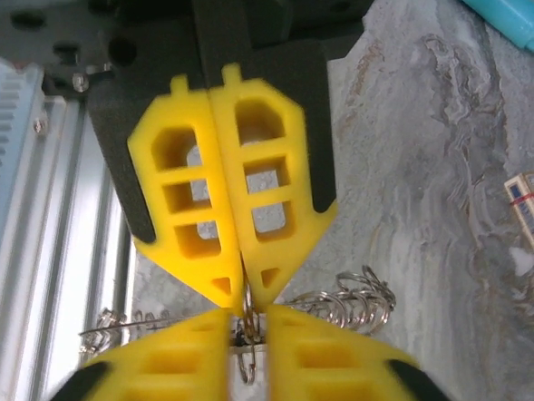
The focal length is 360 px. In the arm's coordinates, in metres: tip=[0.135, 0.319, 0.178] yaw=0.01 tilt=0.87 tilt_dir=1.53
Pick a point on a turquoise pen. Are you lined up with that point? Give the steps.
Turquoise pen: at (502, 4)
Going straight down, the gripper lands at: (247, 324)
Error right in the picture ≈ 0.252 m
Error up in the picture ≈ 0.283 m
Picture right, in the arm's axes = (cos(yaw), sin(yaw)) = (cos(0.01), sin(0.01)) = (1.000, 0.010)
Picture up, in the arm's axes = (-sin(yaw), cos(yaw)) = (-0.010, 1.000)
Move = error right · picture right + error up · picture up = 0.252 · (1.000, 0.010) + 0.283 · (-0.010, 1.000) = (0.249, 0.286) m
Target = tip + move = (0.135, 0.319) + (0.249, 0.286) = (0.384, 0.605) m
Distance to move = √(0.249² + 0.286²) = 0.379 m
Lined up (within 0.02 m)? 0.379 ≥ 0.02, so no
